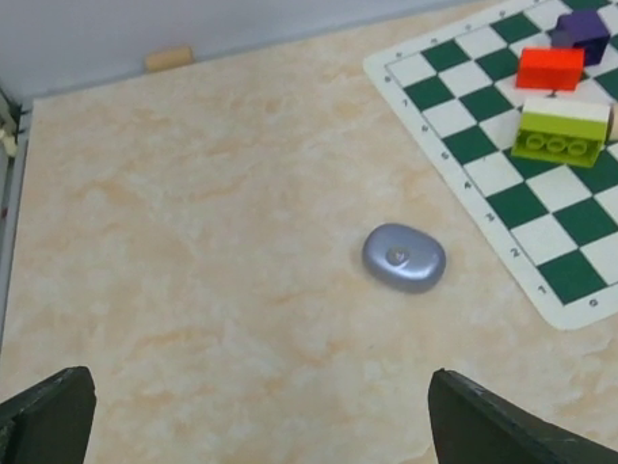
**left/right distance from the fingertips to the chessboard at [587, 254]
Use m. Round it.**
0.25m to the right

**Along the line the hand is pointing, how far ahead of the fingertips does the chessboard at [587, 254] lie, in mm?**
234mm

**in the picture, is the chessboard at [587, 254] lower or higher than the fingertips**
higher

